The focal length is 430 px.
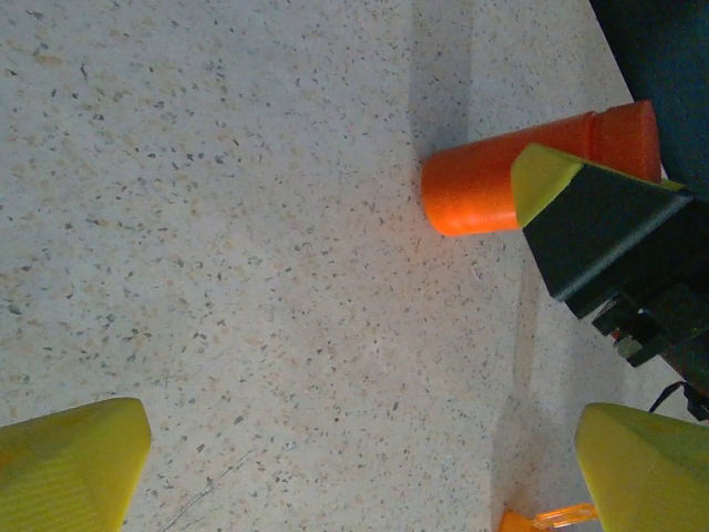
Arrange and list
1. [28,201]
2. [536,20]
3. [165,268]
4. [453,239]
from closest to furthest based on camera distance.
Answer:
[28,201]
[165,268]
[453,239]
[536,20]

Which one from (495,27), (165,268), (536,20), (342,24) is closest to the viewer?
(165,268)

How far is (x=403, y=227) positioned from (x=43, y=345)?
178mm

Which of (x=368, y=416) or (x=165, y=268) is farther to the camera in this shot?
(x=368, y=416)

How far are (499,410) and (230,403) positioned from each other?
0.20m

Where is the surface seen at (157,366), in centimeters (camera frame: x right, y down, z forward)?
(-7.8, 4.0, 17.0)

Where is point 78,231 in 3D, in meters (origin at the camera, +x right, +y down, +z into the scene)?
(-0.099, -0.012, 0.153)

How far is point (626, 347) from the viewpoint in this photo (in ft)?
0.56

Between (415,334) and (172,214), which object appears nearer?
(172,214)

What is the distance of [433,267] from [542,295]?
13.1 centimetres

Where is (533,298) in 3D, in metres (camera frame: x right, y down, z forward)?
(0.140, 0.026, 0.337)

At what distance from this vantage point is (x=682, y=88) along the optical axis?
450 millimetres

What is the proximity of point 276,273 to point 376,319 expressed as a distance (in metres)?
0.07

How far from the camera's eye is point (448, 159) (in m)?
0.24

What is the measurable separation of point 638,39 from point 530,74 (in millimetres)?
191

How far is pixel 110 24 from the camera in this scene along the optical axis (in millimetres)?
159

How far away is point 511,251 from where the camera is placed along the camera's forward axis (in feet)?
1.04

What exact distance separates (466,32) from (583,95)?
0.547ft

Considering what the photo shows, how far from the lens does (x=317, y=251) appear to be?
21.5 centimetres

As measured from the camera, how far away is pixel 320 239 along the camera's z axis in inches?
8.51

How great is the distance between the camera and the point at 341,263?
225mm

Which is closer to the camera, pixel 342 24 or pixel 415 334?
pixel 342 24

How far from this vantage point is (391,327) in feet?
0.81
